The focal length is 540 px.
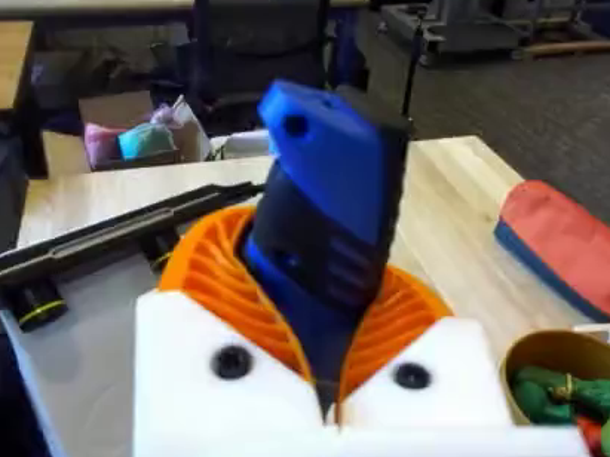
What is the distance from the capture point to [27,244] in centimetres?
70.2

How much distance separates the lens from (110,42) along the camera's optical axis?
2.589m

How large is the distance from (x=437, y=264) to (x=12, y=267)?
560 mm

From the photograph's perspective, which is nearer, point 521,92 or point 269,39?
point 269,39

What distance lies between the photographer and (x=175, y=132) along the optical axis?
1069mm

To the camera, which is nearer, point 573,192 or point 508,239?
point 508,239

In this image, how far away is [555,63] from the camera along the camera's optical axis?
395.9cm

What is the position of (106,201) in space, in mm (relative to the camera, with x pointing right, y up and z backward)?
(-285, 39, -787)

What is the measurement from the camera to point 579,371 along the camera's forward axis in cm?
50.4

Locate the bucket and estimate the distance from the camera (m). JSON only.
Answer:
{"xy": [591, 411], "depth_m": 0.471}

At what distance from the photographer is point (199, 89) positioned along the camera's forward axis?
1859mm

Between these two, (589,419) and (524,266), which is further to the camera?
(524,266)

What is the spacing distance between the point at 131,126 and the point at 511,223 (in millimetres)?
737

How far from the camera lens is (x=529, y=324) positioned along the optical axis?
0.634 metres

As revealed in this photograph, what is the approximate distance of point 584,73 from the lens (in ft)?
12.559

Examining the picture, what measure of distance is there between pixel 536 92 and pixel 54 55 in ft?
9.337

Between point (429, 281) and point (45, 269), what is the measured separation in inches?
20.65

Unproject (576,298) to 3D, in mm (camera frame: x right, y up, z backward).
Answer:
(332, -86, -654)
